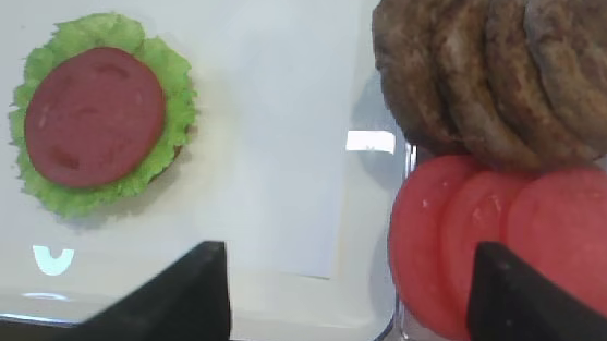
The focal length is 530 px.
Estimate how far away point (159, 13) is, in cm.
33.4
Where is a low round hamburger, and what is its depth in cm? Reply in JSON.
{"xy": [102, 118], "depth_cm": 29.5}
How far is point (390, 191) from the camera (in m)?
0.281
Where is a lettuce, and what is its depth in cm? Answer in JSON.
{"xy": [110, 29], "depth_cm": 31.0}
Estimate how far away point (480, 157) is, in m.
0.228
